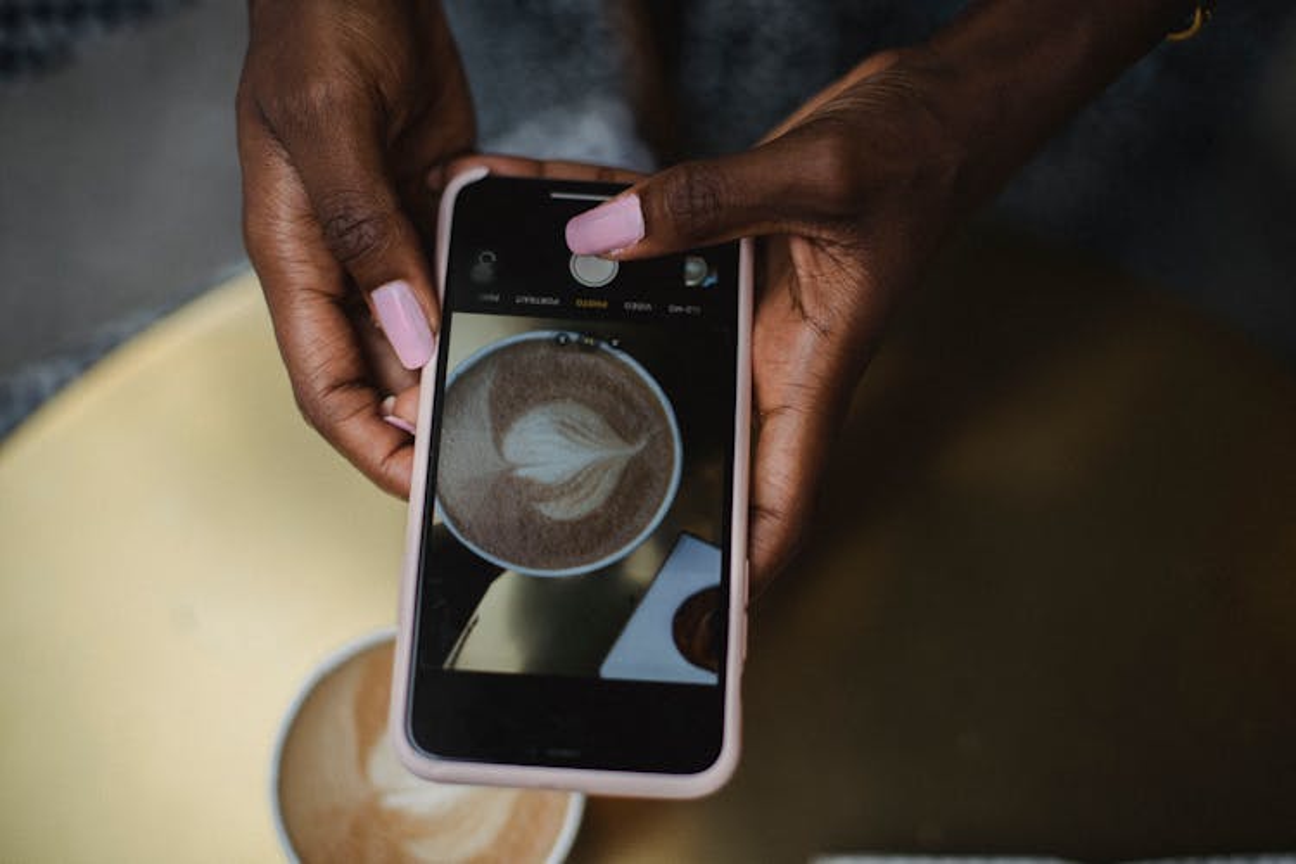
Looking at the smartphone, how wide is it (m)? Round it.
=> 0.08
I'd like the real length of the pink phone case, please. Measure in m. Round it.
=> 0.15
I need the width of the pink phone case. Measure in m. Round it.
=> 0.08
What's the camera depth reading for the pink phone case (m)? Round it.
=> 0.33
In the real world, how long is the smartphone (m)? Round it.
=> 0.15
